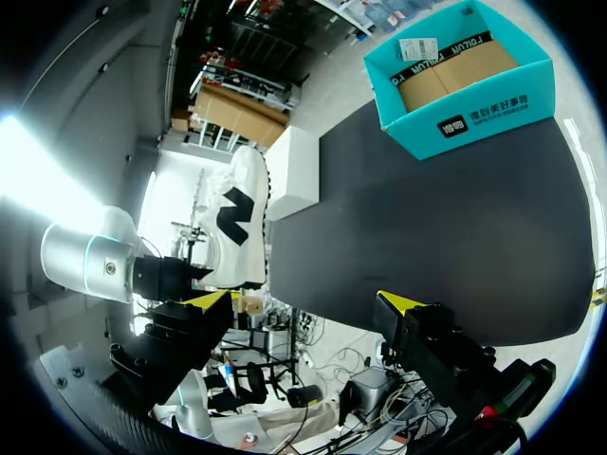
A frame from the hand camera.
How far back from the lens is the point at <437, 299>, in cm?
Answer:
The point at <437, 299> sits about 32.4 centimetres away.
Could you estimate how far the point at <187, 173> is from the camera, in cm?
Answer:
That's 430.9 centimetres.
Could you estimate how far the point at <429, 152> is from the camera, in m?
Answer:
The point at <429, 152> sits about 0.364 metres away.
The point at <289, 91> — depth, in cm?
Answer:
Roughly 311.3 centimetres.
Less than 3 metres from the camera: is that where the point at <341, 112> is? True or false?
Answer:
true
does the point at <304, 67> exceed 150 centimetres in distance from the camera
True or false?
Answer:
true
